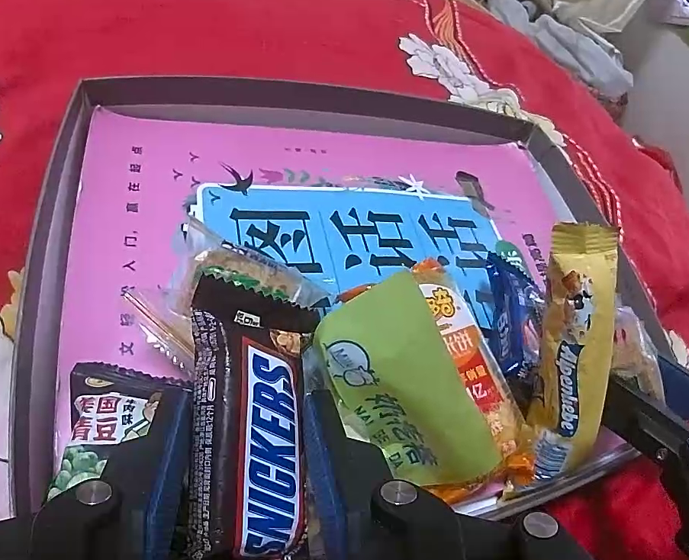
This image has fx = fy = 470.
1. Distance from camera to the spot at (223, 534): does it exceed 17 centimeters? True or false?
False
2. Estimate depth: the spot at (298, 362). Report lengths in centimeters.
12.8 centimeters
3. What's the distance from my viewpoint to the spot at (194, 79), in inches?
8.8 inches
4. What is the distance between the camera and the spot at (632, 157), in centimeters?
40.3 centimeters
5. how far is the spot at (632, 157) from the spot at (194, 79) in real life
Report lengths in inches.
16.3 inches
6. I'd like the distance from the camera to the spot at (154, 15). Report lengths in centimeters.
31.5 centimeters
